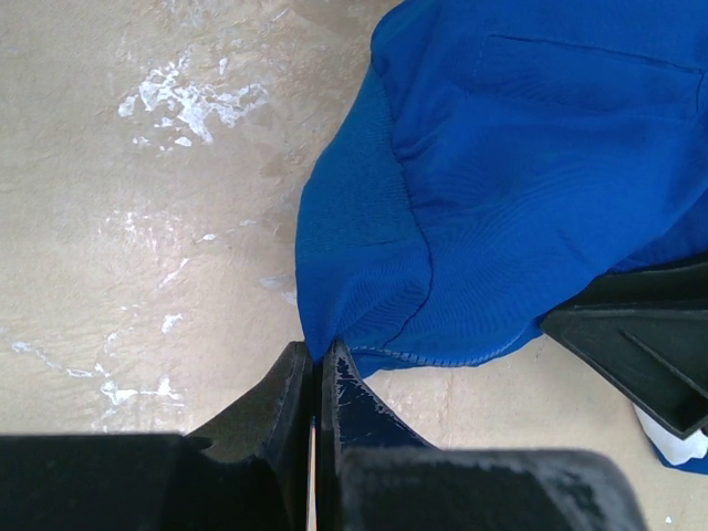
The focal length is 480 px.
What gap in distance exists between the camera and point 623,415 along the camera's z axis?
1.110ft

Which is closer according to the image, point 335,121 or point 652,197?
point 652,197

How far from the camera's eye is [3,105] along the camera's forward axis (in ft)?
0.763

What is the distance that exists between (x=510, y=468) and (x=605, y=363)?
0.767 ft

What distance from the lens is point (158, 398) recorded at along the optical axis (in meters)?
0.263

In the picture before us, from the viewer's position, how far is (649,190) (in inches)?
9.35

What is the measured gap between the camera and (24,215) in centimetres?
23.9

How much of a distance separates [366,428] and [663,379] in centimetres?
20.7

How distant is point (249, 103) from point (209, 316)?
121 mm

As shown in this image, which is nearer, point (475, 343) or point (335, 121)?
point (475, 343)

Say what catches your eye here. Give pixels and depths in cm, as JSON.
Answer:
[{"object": "scuffed beige worktop", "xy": [34, 221], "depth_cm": 24.1}]

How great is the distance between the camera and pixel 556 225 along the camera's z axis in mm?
224

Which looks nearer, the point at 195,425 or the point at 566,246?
the point at 566,246

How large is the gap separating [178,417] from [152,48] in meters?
0.202

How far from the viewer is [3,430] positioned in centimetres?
24.6

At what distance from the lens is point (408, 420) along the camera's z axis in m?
0.301

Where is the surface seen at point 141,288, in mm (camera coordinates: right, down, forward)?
(-116, 12, 256)

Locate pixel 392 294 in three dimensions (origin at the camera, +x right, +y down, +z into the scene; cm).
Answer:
(1.7, 1.3, 21.2)
